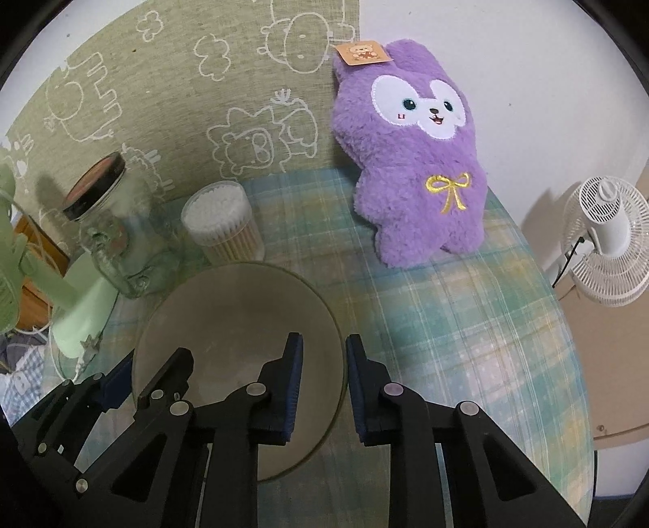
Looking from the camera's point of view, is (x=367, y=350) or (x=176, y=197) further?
(x=176, y=197)

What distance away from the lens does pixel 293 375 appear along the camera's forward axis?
8.9 cm

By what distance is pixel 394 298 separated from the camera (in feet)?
0.678

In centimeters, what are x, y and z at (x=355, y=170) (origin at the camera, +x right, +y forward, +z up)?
(4.1, 28.7, 13.2)

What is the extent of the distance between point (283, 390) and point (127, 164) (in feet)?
1.071

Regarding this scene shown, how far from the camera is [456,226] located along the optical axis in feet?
0.608

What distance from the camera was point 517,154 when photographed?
0.289 m

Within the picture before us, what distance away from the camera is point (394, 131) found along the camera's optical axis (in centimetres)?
16.0

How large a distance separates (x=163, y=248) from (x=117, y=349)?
12.7 centimetres

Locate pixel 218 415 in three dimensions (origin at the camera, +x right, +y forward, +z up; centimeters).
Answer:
(-3.2, 6.5, -4.3)

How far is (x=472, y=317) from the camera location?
0.189 meters

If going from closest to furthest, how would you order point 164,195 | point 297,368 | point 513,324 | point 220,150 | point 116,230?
point 297,368 → point 116,230 → point 513,324 → point 220,150 → point 164,195

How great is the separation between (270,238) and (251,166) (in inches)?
4.14

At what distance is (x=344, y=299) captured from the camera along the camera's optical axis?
0.691ft

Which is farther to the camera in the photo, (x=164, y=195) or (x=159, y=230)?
(x=164, y=195)

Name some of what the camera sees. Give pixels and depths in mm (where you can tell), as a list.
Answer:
- purple plush rabbit (418, 163): 164 mm
- white fan (604, 244)

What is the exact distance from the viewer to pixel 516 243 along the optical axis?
226 mm

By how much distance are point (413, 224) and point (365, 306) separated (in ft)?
0.255
